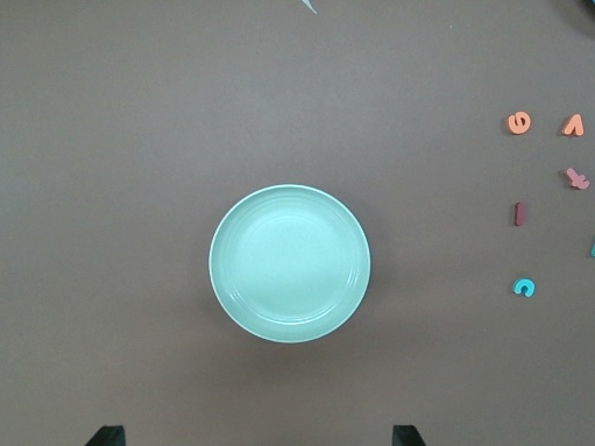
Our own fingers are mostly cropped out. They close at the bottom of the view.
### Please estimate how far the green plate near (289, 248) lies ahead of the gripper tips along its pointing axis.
16.1 in ahead.

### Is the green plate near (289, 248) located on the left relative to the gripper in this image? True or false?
False

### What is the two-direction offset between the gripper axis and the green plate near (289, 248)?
The gripper should go 0.4 in to the right and 1.8 in up.

